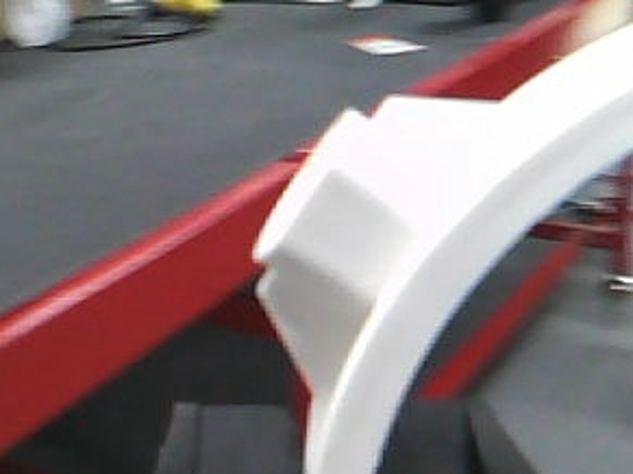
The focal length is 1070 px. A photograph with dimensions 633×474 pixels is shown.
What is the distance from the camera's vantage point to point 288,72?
1564 mm

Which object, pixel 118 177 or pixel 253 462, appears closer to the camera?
pixel 253 462

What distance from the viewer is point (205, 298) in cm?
106.8

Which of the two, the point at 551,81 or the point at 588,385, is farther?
the point at 588,385

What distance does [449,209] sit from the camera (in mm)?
104

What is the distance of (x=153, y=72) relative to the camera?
5.342ft

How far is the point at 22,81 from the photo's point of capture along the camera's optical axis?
1.64 m

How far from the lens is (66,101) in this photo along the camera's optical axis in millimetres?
1518

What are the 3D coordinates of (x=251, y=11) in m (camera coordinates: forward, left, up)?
(1.993, 0.121, 0.421)

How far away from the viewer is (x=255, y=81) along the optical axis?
5.056 feet

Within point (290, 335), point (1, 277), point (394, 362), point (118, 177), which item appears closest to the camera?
point (394, 362)

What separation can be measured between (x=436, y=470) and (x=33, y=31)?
1763 mm

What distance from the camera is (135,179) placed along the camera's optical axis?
120.2cm

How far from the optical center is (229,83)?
5.057 ft

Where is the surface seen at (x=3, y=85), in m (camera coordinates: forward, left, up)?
(1.638, 0.475, 0.230)

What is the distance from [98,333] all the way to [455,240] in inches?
34.87

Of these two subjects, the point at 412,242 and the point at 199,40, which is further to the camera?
the point at 199,40

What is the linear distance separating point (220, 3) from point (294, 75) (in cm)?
60.3

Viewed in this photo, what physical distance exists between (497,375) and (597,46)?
6.831ft

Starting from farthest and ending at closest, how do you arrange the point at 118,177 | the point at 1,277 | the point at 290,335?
the point at 118,177
the point at 1,277
the point at 290,335

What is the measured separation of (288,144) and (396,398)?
1.17 metres

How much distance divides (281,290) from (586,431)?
1.94 metres

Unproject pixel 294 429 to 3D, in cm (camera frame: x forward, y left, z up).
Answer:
(11.0, 0.2, -1.9)
